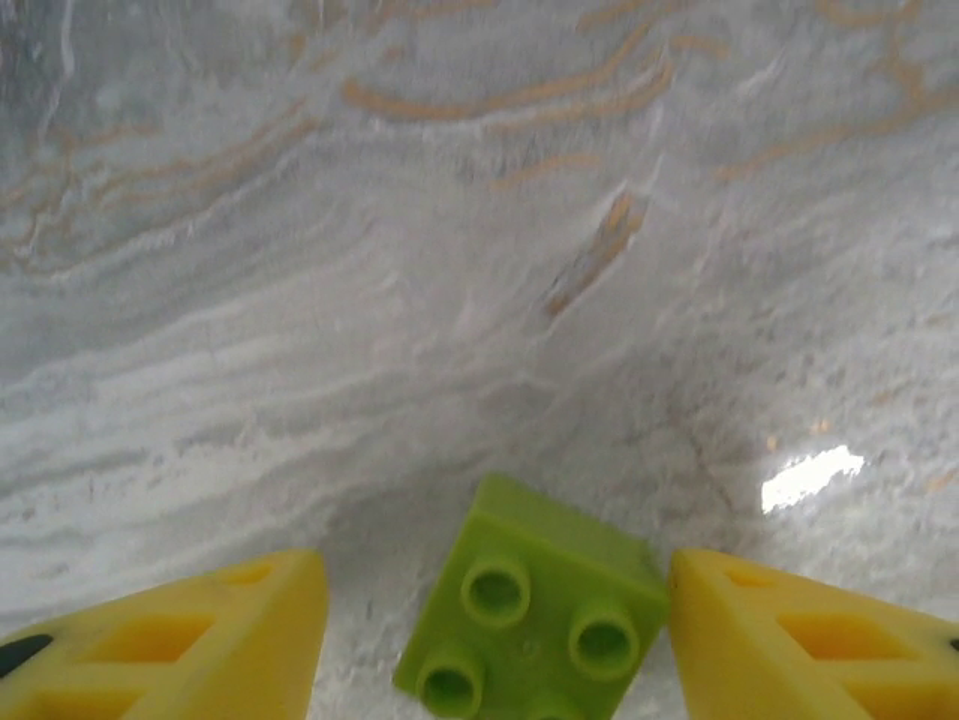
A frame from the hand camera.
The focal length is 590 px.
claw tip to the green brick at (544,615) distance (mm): 13
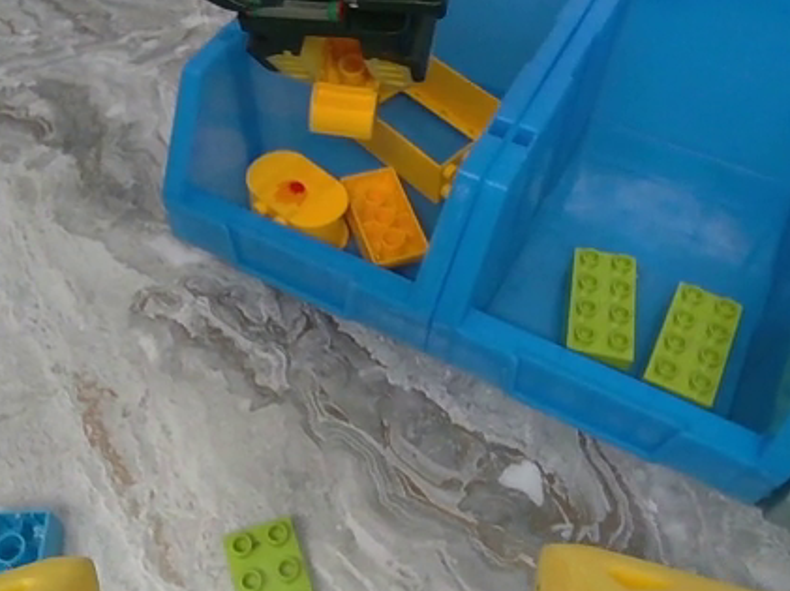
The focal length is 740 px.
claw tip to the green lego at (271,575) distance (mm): 233
